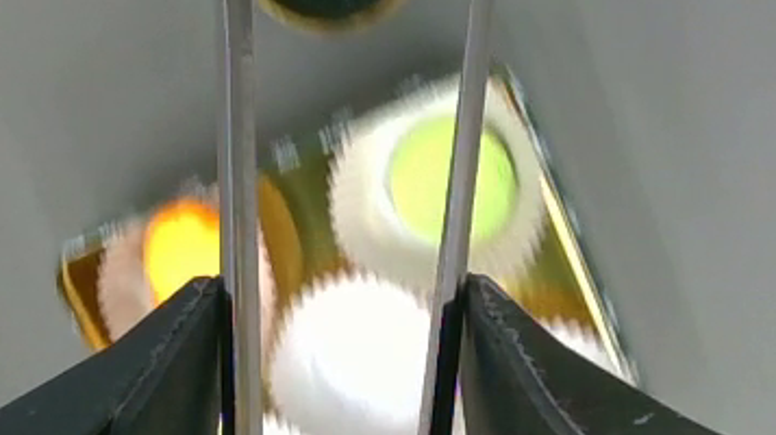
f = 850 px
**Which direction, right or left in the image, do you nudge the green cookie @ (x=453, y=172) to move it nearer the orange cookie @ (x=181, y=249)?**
left

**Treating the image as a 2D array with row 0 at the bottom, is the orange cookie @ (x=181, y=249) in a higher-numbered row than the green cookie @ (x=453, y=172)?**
no

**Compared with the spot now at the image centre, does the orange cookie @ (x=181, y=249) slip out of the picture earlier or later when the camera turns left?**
later

